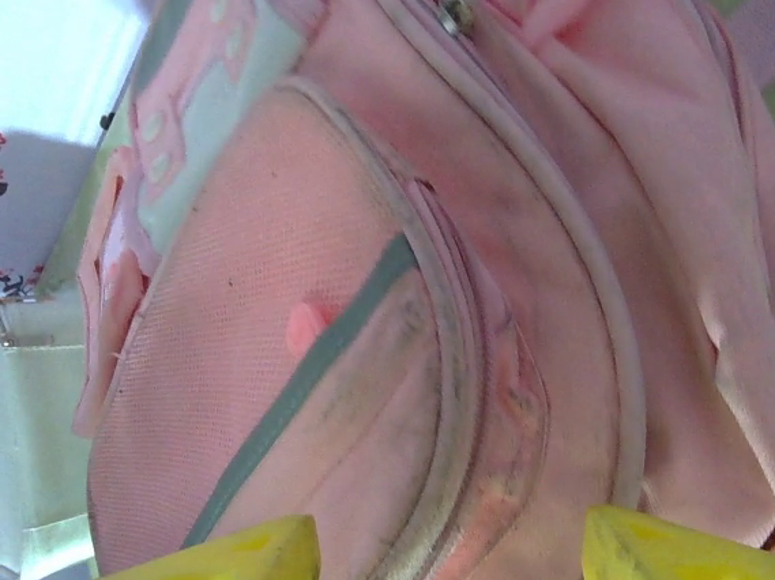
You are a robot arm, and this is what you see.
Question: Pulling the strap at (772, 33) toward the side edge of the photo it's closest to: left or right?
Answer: right

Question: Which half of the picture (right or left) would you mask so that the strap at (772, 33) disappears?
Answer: right

